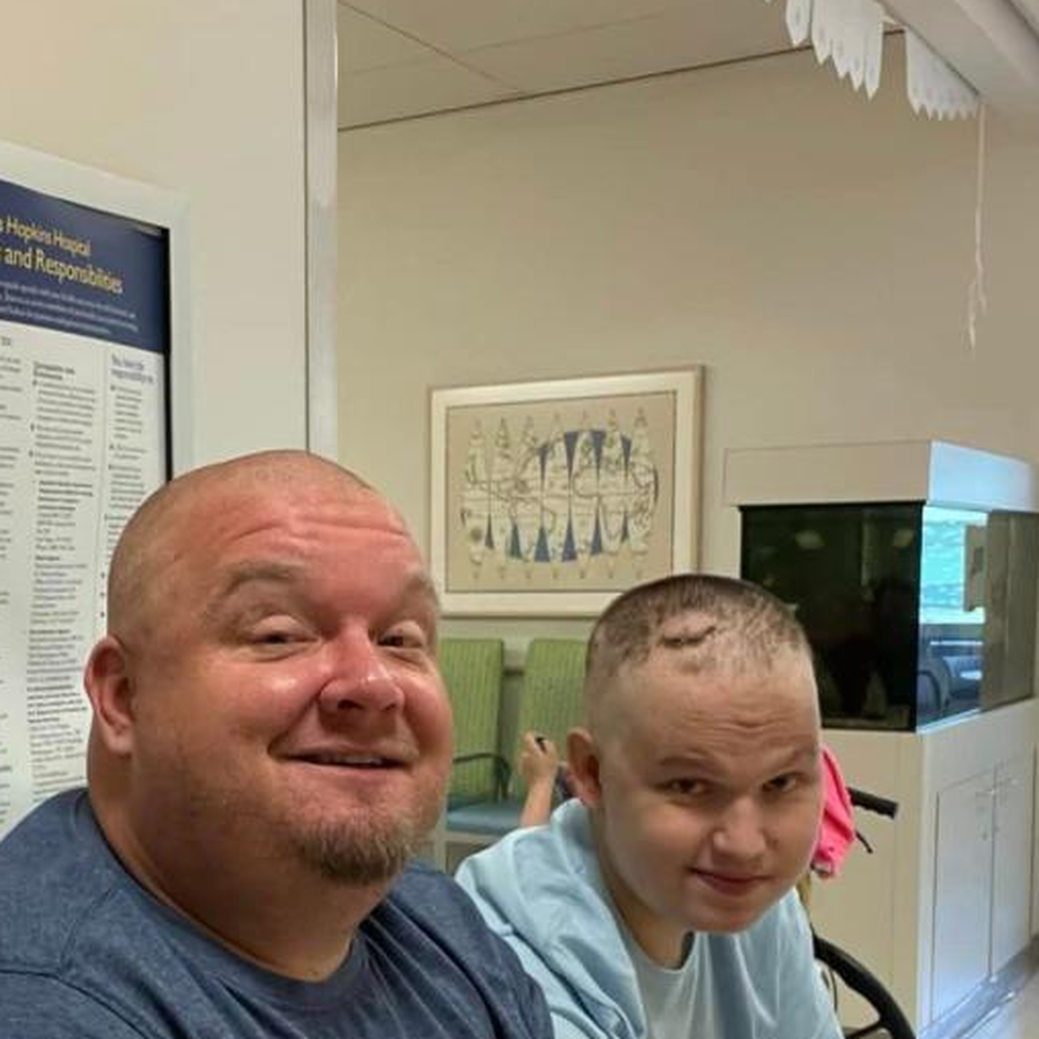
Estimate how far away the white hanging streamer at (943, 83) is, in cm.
491.4
